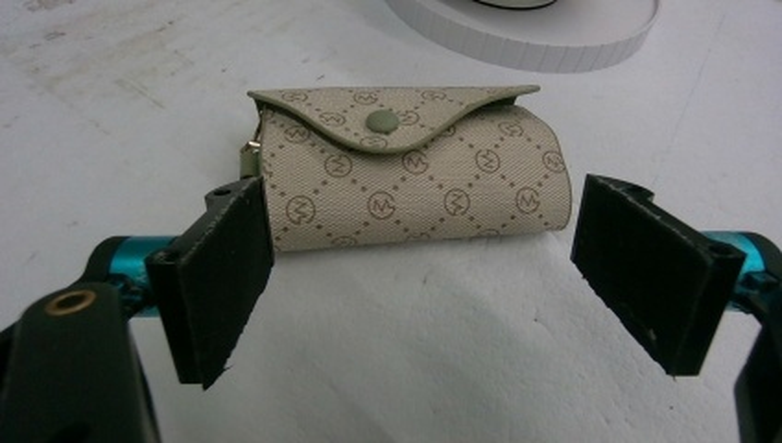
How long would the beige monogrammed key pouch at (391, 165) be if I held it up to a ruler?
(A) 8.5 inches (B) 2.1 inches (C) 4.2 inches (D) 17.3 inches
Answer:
(C) 4.2 inches
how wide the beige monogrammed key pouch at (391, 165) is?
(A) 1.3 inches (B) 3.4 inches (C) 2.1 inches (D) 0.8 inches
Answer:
(C) 2.1 inches
